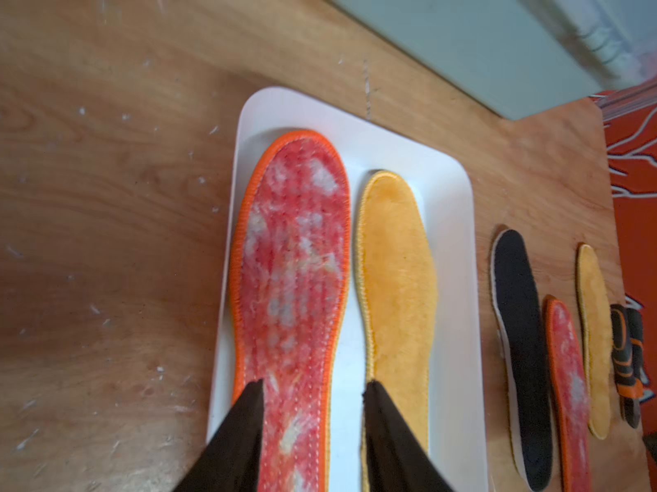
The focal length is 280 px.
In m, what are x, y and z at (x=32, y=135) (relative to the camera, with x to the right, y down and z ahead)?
(-0.136, -0.048, 0.116)

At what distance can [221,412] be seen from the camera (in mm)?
148

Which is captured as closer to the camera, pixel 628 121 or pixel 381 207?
pixel 381 207

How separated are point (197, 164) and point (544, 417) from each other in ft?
1.313

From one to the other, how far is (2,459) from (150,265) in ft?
0.285

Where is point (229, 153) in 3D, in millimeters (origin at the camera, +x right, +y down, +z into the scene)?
(-61, -54, 165)

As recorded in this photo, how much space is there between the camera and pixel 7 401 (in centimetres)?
10.5

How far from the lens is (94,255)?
4.91 inches

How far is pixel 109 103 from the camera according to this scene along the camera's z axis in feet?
0.436

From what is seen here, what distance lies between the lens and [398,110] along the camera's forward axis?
0.249 meters

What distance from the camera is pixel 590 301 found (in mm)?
408

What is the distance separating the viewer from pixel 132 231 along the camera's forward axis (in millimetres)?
134

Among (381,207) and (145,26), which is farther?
(381,207)

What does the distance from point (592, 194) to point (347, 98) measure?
50.1cm

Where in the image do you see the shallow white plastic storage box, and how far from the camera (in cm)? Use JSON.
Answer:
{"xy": [462, 204], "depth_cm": 22.8}

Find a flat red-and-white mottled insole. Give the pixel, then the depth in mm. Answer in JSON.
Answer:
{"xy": [296, 255], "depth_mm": 160}

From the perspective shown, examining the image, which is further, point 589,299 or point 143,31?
point 589,299

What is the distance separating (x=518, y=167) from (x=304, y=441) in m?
0.374

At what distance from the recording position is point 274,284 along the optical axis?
5.97 inches
